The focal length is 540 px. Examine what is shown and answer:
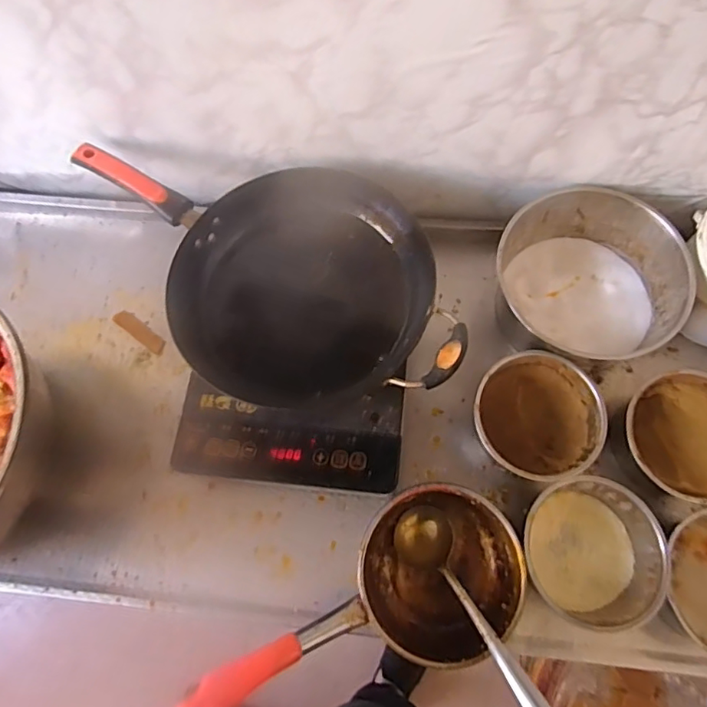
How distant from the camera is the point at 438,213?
77.7 cm

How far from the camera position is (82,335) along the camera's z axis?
0.83 metres

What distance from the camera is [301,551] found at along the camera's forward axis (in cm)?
70.6

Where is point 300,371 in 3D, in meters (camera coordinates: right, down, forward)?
(-0.064, 0.020, 0.686)

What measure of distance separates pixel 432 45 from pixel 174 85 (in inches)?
11.77

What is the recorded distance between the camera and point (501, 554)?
2.150 ft

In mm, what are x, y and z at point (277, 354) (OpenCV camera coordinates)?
(-96, -1, 698)

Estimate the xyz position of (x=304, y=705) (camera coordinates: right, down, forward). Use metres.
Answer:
(-0.098, 0.717, 1.198)

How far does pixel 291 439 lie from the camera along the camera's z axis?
67.6cm

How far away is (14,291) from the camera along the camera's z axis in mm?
858

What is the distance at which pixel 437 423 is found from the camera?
743mm

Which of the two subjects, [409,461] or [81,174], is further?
[81,174]

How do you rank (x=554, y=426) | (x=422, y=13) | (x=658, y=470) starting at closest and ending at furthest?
1. (x=422, y=13)
2. (x=658, y=470)
3. (x=554, y=426)

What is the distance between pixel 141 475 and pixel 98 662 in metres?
0.73

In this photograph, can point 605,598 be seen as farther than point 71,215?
No

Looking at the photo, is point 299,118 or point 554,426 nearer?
point 299,118

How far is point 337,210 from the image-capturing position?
721 mm

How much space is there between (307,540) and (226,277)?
351 mm

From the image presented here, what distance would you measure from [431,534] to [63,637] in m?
1.02

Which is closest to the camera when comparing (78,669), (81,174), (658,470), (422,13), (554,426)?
(422,13)

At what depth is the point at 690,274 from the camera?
628mm

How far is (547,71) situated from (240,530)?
64.1 centimetres

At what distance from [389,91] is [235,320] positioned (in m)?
0.34
